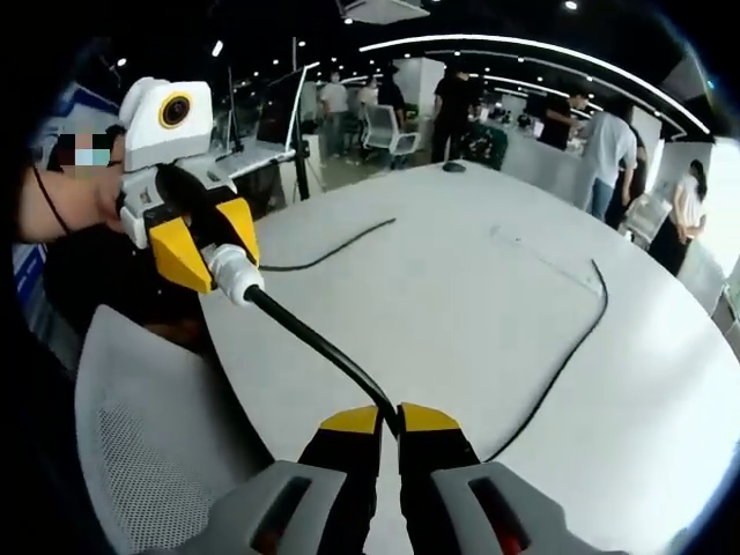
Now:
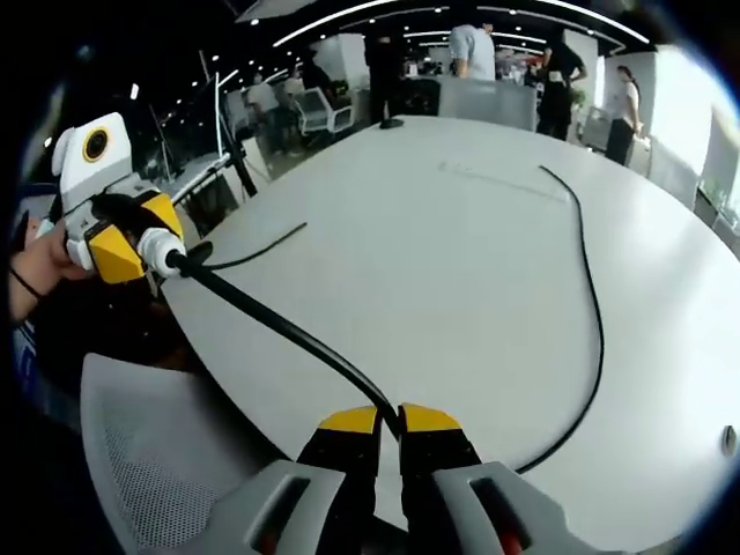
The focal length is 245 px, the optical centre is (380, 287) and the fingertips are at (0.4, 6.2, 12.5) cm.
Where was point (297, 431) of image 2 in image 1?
[296, 434]
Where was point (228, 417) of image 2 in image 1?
[229, 414]
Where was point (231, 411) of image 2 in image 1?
[235, 409]
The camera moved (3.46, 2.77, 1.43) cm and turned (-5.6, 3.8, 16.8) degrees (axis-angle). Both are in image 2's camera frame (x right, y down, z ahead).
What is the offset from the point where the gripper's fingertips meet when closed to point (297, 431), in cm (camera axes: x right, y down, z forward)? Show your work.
Same point in image 1: (296, 434)
Lens distortion: too large to triangulate
Depth by eye ≈ 20.0 cm
Right of the camera ≈ -8.1 cm
Down from the camera ≈ 14.2 cm
From the fingertips = (right, down, depth) - fingertips = (-8.1, 14.2, 20.0) - (0.4, 6.2, 12.5) = (-8.5, 8.0, 7.5) cm
Between the fingers? no
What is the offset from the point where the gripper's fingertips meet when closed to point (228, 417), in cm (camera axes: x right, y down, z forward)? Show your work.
Same point in image 1: (229, 414)
Lens distortion: too large to triangulate
Depth by eye ≈ 23.3 cm
Right of the camera ≈ -19.3 cm
Down from the camera ≈ 16.5 cm
From the fingertips = (right, down, depth) - fingertips = (-19.3, 16.5, 23.3) - (0.4, 6.2, 12.5) = (-19.7, 10.3, 10.8) cm
Between the fingers? no
